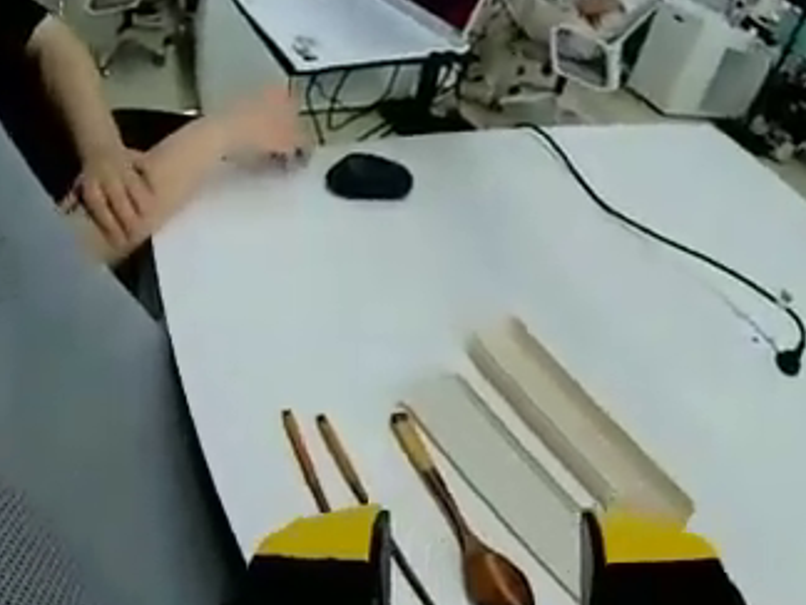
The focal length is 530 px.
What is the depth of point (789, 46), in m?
3.256
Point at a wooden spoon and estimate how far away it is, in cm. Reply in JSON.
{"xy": [501, 591], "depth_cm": 30.3}
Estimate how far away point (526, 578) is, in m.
0.317
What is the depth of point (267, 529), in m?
0.303
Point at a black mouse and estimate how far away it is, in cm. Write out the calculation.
Location: (374, 180)
Edge pixels: (327, 176), (411, 176)
Apparent size = 411 - 327 = 84 px
Actual size ~ 9.9 cm
Distance from the camera = focal length * actual size / apparent size = 530 * 9.9 / 84 = 62.5 cm
